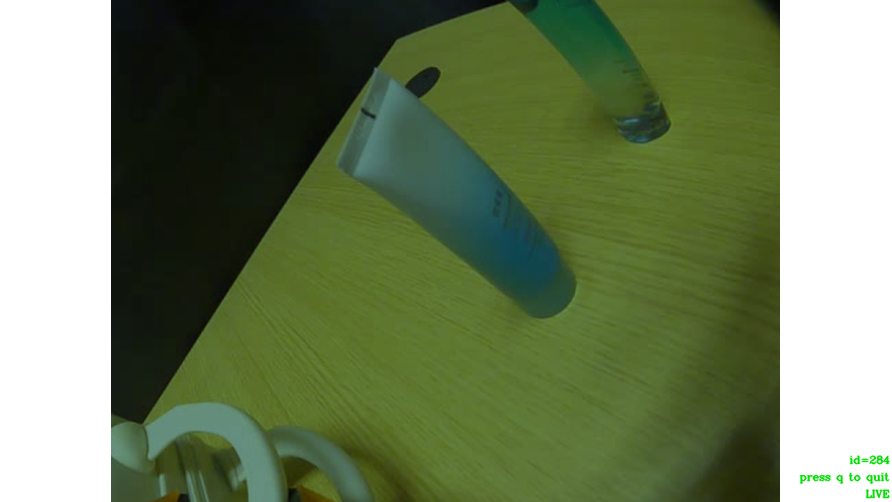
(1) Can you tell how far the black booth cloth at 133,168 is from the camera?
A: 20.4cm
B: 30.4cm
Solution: B
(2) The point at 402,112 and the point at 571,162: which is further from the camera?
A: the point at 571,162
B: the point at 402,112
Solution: A
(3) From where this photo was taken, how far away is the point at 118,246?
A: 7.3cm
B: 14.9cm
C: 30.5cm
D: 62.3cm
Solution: C
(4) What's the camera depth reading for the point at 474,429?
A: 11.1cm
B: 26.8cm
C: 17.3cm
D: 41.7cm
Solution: C
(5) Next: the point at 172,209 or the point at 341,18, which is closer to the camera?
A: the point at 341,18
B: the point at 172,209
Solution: B
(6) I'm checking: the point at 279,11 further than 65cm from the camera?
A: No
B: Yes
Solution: A
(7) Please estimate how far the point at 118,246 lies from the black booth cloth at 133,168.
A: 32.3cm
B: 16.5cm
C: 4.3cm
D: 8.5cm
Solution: D
